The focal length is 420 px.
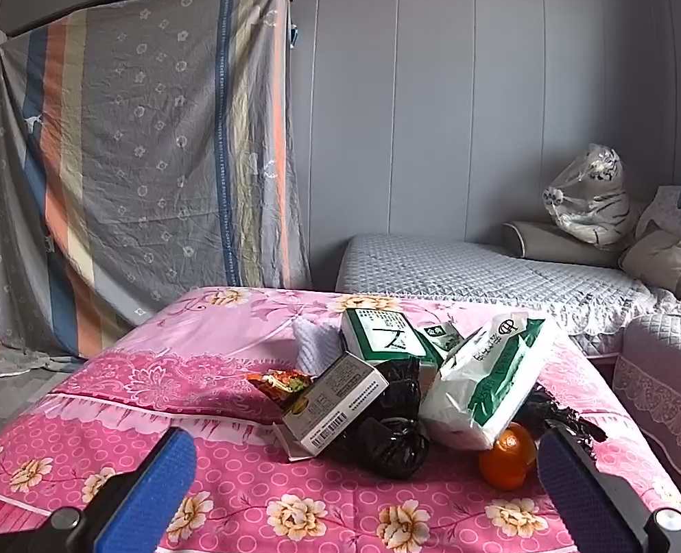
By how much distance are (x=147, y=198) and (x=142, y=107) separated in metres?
0.372

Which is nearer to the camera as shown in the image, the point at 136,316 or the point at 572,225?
the point at 136,316

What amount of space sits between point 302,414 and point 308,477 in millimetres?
66

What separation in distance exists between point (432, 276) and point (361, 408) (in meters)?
1.075

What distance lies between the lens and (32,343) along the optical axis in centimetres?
169.4

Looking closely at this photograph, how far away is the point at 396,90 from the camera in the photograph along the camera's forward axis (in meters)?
1.932

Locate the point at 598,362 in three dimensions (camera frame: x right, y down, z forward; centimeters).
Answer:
(83.3, 26.6, 116.1)

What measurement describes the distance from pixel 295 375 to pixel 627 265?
73.46 inches

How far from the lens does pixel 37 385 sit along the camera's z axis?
143.9 cm

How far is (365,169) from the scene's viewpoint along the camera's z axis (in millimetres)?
2041

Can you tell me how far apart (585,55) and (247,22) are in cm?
177.0

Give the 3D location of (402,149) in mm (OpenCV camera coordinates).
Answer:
(301, -636, 2011)

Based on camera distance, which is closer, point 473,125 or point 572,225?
point 572,225

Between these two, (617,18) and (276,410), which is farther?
(617,18)

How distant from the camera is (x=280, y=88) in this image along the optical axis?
150.8 cm

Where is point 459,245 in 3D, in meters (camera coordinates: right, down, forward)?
(0.576, -0.155, 1.988)

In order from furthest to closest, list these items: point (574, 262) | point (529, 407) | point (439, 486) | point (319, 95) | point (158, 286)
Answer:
point (319, 95) > point (574, 262) > point (158, 286) > point (529, 407) > point (439, 486)

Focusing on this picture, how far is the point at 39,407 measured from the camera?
391 millimetres

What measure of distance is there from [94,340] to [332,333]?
158.5 centimetres

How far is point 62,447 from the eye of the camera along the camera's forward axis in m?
0.331

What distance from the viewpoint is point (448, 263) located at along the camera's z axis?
164.8 centimetres

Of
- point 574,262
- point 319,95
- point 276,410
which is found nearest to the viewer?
point 276,410

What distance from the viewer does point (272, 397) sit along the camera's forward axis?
0.431 metres
